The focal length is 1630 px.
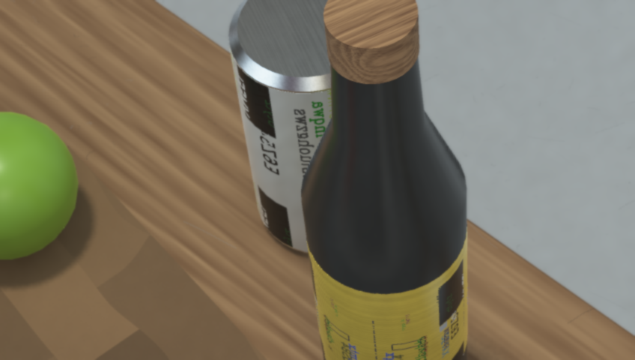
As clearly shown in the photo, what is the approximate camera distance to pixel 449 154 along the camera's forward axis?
0.58 meters

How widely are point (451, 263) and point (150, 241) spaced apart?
202 millimetres

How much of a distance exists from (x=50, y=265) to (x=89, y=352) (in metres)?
0.05

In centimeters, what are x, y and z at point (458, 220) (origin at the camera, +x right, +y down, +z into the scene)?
(5.0, 1.4, 57.9)

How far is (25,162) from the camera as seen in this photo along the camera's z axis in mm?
711

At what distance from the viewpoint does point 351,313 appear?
605 millimetres

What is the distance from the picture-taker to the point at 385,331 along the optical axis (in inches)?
23.96

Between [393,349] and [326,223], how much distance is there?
72 millimetres

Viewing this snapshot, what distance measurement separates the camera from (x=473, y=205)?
5.341ft

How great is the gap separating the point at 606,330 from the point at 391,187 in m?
0.19

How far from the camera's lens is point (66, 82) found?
2.677ft

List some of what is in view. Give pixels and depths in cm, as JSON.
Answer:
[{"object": "bottle", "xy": [384, 199], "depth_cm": 55.6}]

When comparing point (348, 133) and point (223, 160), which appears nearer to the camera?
point (348, 133)

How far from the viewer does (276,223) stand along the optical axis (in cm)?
73.1

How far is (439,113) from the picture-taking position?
1.70 m

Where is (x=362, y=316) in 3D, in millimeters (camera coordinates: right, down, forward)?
(17, 51, 603)

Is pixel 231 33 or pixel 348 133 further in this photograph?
pixel 231 33
